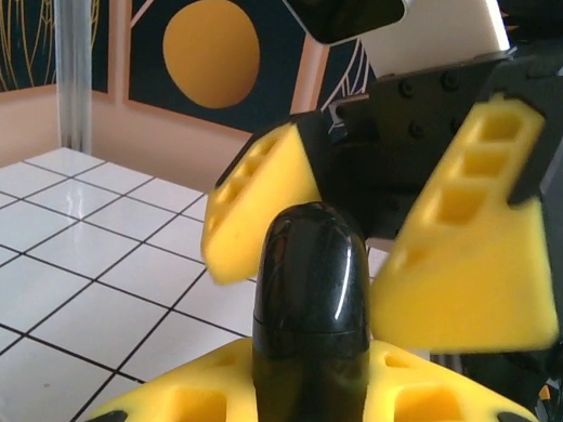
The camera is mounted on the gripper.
The black charging case @ column 310, row 316 sits 6 centimeters from the camera.
From the camera's viewpoint, the farther of the spot at pixel column 426, row 104 and the spot at pixel column 220, row 140 is the spot at pixel column 220, row 140.
The 3D distance between the spot at pixel column 231, row 338 and the black charging case @ column 310, row 316 comes to 42 centimeters.
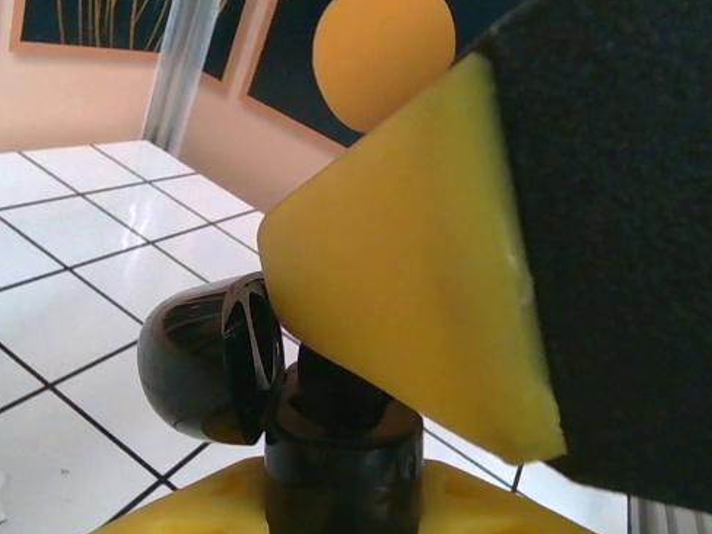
The black charging case @ column 336, row 508 sits 6 centimeters from the camera.
From the camera's viewpoint, the farther of the spot at pixel column 556, row 203 and the spot at pixel column 302, row 381 is the spot at pixel column 302, row 381.
The 3D distance between the spot at pixel column 60, row 62 and the lid @ column 204, row 369 comes to 68 centimeters.
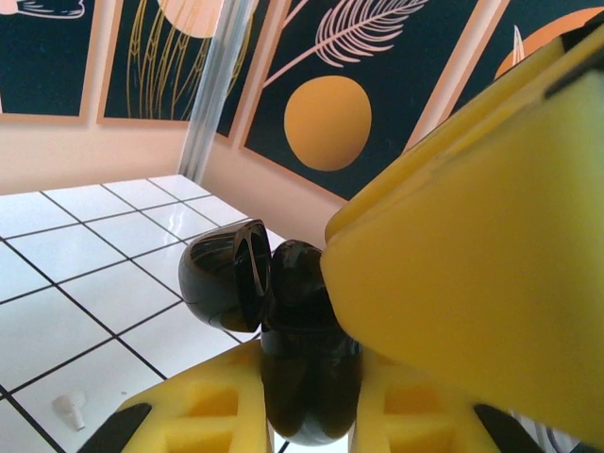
The earbud @ column 69, row 409 sits 30 centimeters from the camera.
From the camera's viewpoint, the farther of the spot at pixel column 280, row 28 and the glossy black charging case @ column 300, row 312 is the spot at pixel column 280, row 28.
The 3D distance between the glossy black charging case @ column 300, row 312 and the earbud @ column 69, row 409 comes to 33 centimeters.
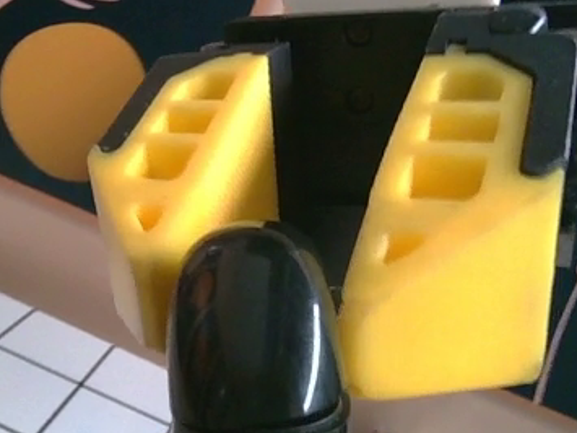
The spot at pixel column 187, row 295 sits 7 centimeters from the camera.
From the camera's viewpoint, the farther of the spot at pixel column 522, row 279 and the spot at pixel column 291, row 360 is the spot at pixel column 522, row 279.
The 3D distance between the glossy black oval charging case @ column 255, row 341 and the spot at pixel column 73, row 82 comes to 71 centimeters.
